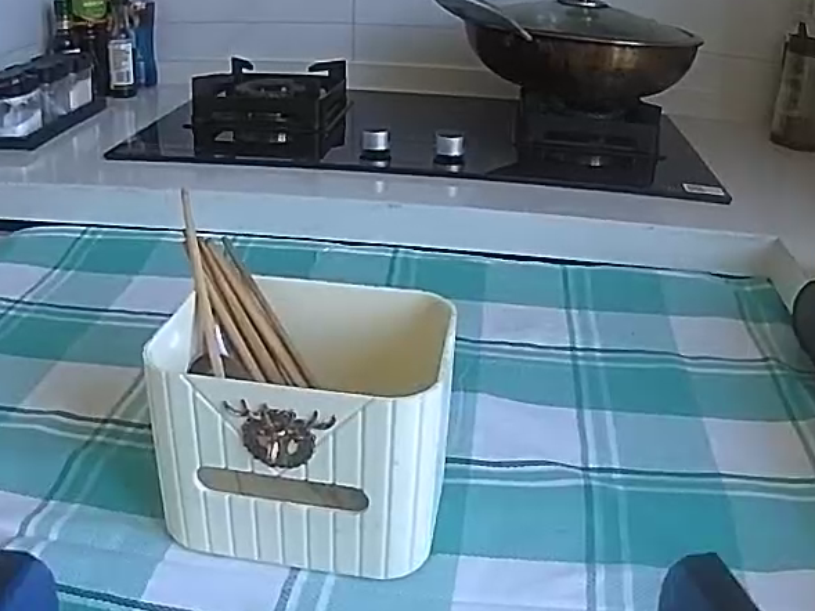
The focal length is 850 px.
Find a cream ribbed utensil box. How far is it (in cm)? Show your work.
Position in the image: (325, 476)
Edge pixels: (149, 409), (444, 439)
Span in the image = sqrt((444 - 149)^2 + (439 - 409)^2) = 297 px
Real span: about 15.7 cm
Distance = focal length * real span / span in the image = 850 * 15.7 / 297 = 44.9 cm
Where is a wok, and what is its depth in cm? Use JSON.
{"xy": [602, 58], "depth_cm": 94.0}
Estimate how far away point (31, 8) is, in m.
1.203
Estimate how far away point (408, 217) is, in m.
0.873
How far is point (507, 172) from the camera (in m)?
0.963
